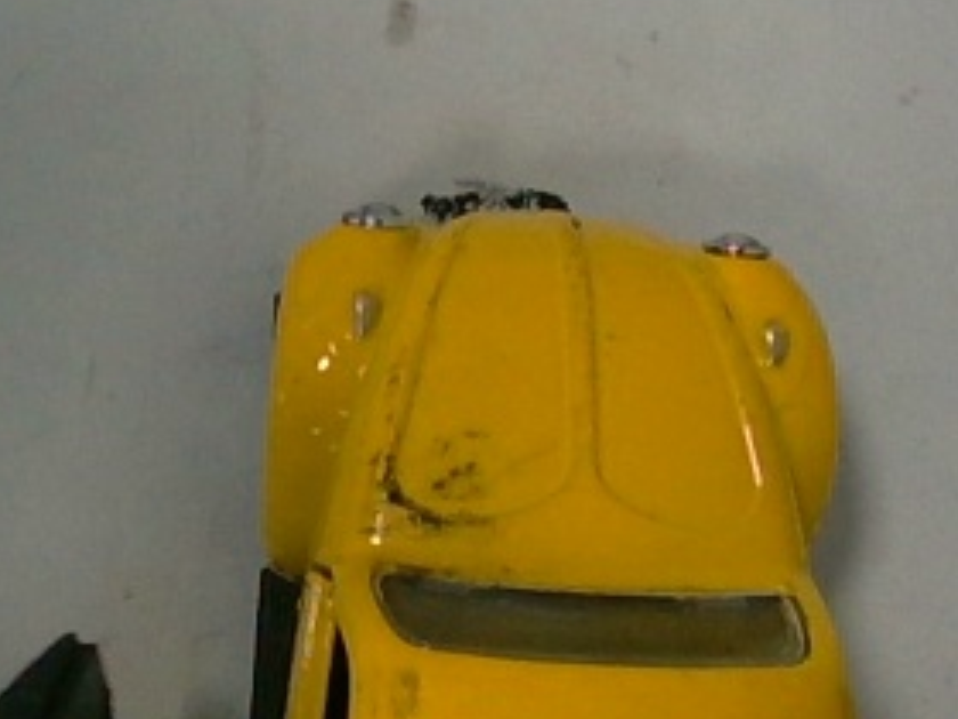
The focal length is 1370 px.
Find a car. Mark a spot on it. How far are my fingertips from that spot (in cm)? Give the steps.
Where the fingertips would meet: at (505, 651), depth ≈ 10.0 cm
Car: at (552, 707), depth ≈ 9.3 cm
Forward = object depth − fingertip depth = 9.3 − 10.0 = -0.7 cm
Right of the fingertips ≈ 0.3 cm
Down from the fingertips ≈ 0.2 cm
Straight-line distance = √(forward² + right² + down²) = √((-0.7)² + 0.3² + 0.2²) = 0.8 cm
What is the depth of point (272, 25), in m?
0.149
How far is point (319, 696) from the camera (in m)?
0.096
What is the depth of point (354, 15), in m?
0.151
